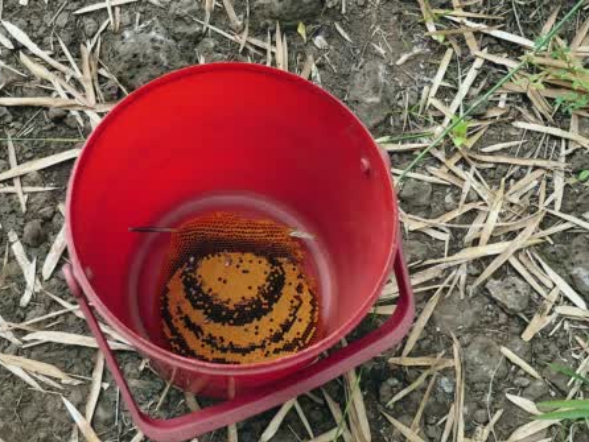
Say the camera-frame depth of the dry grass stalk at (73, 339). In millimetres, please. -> 1042 mm
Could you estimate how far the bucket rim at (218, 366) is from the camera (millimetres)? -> 813 mm
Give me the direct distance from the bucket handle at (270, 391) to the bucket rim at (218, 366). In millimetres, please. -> 82 mm
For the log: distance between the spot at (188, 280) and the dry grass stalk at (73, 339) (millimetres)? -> 131 mm
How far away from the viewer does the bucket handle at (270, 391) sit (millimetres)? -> 877 mm
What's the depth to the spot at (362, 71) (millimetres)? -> 1137 mm
